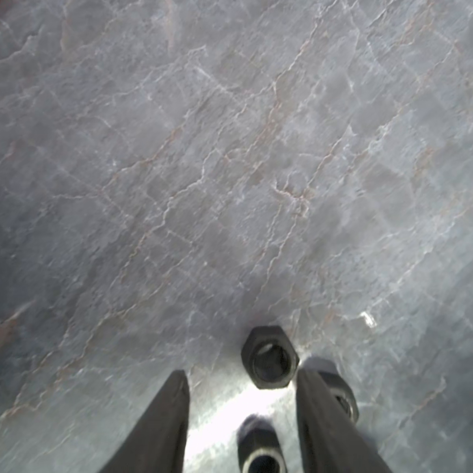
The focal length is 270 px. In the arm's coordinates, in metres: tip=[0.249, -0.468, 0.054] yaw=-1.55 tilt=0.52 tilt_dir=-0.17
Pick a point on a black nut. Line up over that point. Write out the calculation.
Black nut: pixel (269, 355)
Where the gripper would land: (231, 344)
Offset right in the picture ≈ 0.018 m
Offset up in the picture ≈ -0.003 m
Picture right, in the arm's axes = (cos(yaw), sin(yaw)) = (cos(-1.55), sin(-1.55)) = (0.021, -1.000)
Picture up, in the arm's axes = (-sin(yaw), cos(yaw)) = (1.000, 0.021)
Move = offset right × picture right + offset up × picture up = 0.018 × (0.021, -1.000) + (-0.003) × (1.000, 0.021) = (-0.003, -0.018) m
Goal = tip + move = (0.249, -0.468) + (-0.003, -0.018) = (0.246, -0.486) m
Distance to move = √((-0.003)² + (-0.018)²) = 0.018 m
Lined up already (within 0.02 m)? 0.018 < 0.02, so yes
